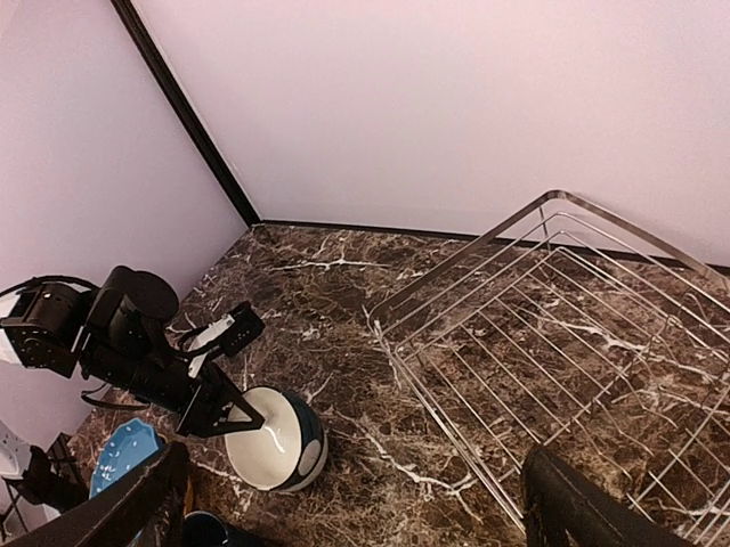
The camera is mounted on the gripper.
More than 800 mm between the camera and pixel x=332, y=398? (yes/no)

No.

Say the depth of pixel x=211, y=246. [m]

Approx. 0.94 m.

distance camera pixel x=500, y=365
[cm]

Approx. 44 cm.

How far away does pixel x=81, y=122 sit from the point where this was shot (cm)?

Approx. 63 cm.

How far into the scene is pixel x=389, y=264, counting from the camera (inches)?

Approx. 26 in.

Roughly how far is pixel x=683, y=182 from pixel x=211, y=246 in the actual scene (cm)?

Approx. 97 cm.

